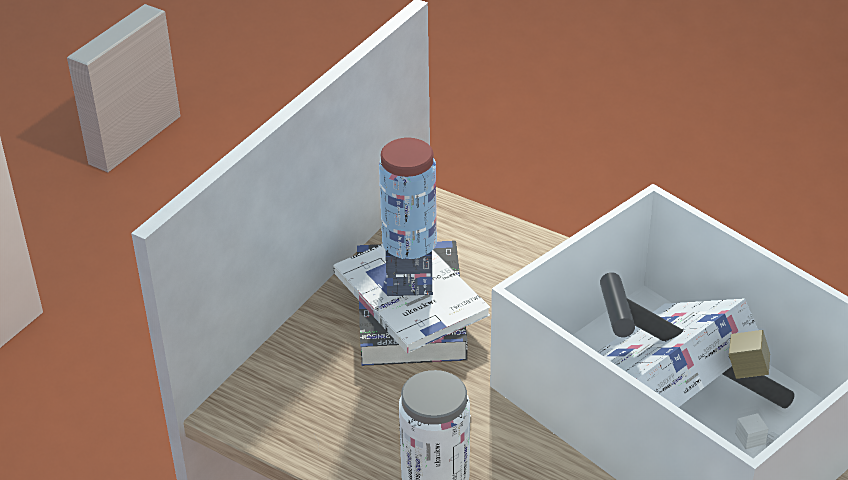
please estimate depth for point (x=267, y=89)
Measure in metres. No need to be exact. 3.9 meters
What's the distance between the jar at (x=408, y=198) and the book at (x=412, y=311) (metres)? No need to be exact. 0.2 meters
How far does the block at (x=749, y=354) lie from the point of view of this shot (metres)? No need to be exact. 1.8 meters
distance camera the book at (x=412, y=311)
Measure in metres. No need to be exact. 2.0 meters
how much further is point (x=442, y=110) than point (x=840, y=322) from the cam
Measure in metres. No need to be exact. 2.0 meters
Can you see whether point (x=454, y=113) or the jar at (x=408, y=198) is farther from the camera? point (x=454, y=113)
